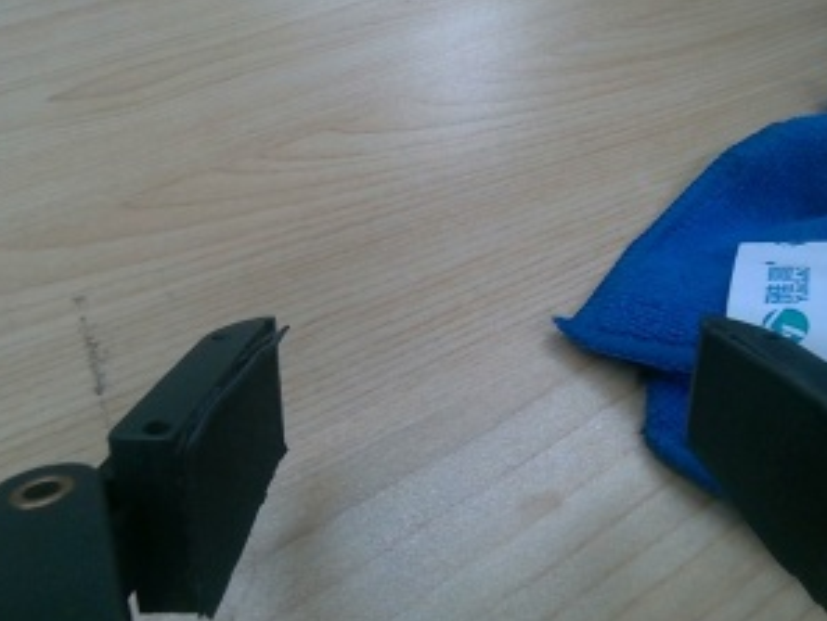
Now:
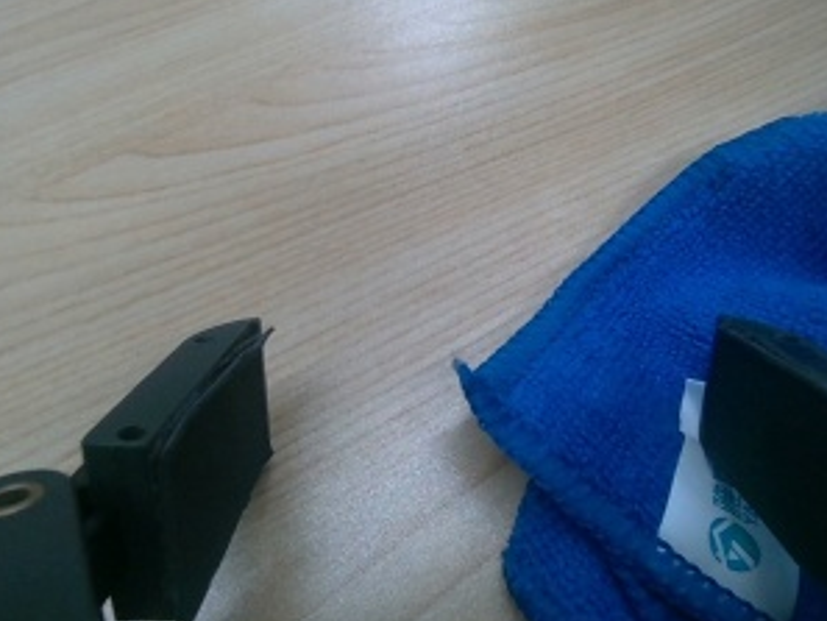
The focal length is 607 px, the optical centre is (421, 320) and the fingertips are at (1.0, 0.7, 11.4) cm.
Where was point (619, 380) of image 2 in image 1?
[687, 286]
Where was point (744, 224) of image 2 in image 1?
[757, 198]
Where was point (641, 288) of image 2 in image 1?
[690, 243]
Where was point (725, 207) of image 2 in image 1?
[742, 187]
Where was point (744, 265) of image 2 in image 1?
[762, 225]
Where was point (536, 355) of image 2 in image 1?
[618, 286]
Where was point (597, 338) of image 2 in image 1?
[661, 277]
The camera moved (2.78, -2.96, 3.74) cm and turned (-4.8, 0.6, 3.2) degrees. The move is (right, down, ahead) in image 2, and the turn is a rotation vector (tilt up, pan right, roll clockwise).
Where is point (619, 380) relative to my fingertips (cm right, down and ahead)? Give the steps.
In image 1: (687, 286)
Lens distortion: small
Without the rotation = (687, 286) rotated by (4.8, -0.6, -3.2) degrees = (678, 220)
Parallax in y = 220 - 380 = -160 px
Pixels from centre = 220 - 320 = -100 px
Depth = (focal length · move down - pixels from centre · move ahead) / parallax = (607 · (-2.96) - (-100) · 3.74) / (-160) = (-1796.72 - (-374)) / (-160) = -1422.72 / (-160) = 8.9 cm
Right of the camera = (x - centre x) · depth / focal length = (619 - 421) · 8.9 / 607 = 2.9 cm
Down from the camera = (y - centre y) · depth / focal length = (380 - 320) · 8.9 / 607 = 0.9 cm
From the fingertips = (right, down, depth) - fingertips = (2.9, 0.9, 8.9) - (1.0, 0.7, 11.4) = (1.9, 0.2, -2.5) cm
Between the fingers? yes
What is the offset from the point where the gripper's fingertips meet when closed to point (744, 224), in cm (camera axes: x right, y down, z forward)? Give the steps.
In image 1: (757, 198)
Lens distortion: small
Without the rotation = (757, 198) rotated by (4.8, -0.6, -3.2) degrees = (747, 126)
Parallax in y = 126 - 224 = -98 px
Pixels from centre = 126 - 320 = -194 px
Depth = (focal length · move down - pixels from centre · move ahead) / parallax = (607 · (-2.96) - (-194) · 3.74) / (-98) = (-1796.72 - (-725.56)) / (-98) = -1071.16 / (-98) = 10.9 cm
Right of the camera = (x - centre x) · depth / focal length = (744 - 421) · 10.9 / 607 = 5.8 cm
Down from the camera = (y - centre y) · depth / focal length = (224 - 320) · 10.9 / 607 = -1.7 cm
From the fingertips = (right, down, depth) - fingertips = (5.8, -1.7, 10.9) - (1.0, 0.7, 11.4) = (4.8, -2.4, -0.5) cm
Between the fingers? no
